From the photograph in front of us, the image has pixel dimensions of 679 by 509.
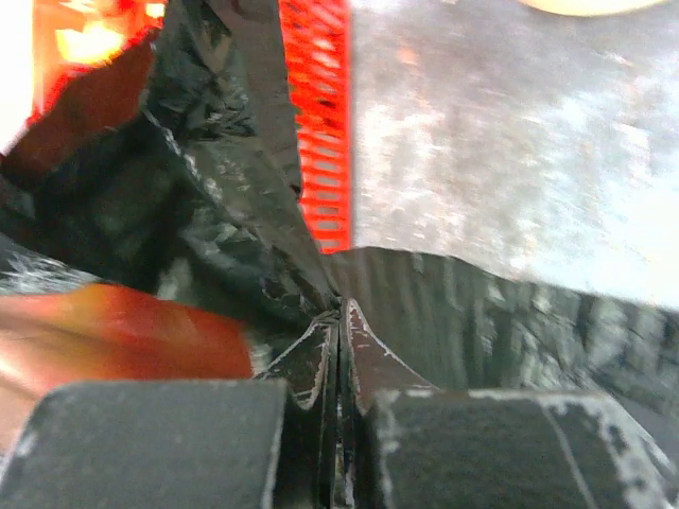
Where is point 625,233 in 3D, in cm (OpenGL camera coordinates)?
(17.9, 1.4, -26.3)

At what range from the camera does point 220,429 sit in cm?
3.2

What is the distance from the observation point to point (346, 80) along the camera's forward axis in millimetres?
423

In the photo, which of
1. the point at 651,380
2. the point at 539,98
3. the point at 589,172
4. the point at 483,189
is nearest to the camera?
the point at 651,380

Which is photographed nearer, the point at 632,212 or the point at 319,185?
the point at 632,212

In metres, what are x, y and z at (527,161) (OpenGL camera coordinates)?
(0.135, 0.070, -0.307)

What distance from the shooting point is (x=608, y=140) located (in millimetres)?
269

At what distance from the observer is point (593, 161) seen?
276 mm

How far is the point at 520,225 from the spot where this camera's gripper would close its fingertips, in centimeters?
21.5

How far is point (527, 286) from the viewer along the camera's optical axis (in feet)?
1.006

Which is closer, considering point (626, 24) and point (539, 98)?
point (626, 24)

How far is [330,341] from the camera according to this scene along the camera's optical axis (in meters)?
0.102

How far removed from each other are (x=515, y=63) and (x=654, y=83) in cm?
9.5

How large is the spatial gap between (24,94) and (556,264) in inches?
23.33

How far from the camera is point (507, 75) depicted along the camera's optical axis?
1.040 ft

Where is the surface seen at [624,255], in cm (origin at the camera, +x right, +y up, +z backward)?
(17.9, 0.0, -26.4)

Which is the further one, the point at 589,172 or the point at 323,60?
the point at 323,60

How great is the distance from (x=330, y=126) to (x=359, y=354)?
1.133ft

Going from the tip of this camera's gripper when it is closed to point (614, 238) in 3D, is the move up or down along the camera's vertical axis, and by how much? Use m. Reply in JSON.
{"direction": "up", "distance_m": 0.031}

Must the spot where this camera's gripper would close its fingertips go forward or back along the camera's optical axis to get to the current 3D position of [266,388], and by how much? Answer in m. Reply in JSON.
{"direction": "back", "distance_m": 0.115}

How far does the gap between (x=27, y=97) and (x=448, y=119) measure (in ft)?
1.590

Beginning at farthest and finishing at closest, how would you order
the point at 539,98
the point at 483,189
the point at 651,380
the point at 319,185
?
the point at 319,185, the point at 483,189, the point at 539,98, the point at 651,380

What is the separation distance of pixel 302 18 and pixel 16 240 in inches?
13.80

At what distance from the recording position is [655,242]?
0.252 meters

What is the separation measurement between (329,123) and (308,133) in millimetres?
33

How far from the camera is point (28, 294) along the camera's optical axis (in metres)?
0.111

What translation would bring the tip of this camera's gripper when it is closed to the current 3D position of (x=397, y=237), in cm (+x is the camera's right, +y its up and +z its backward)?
(5.1, 3.7, -24.8)
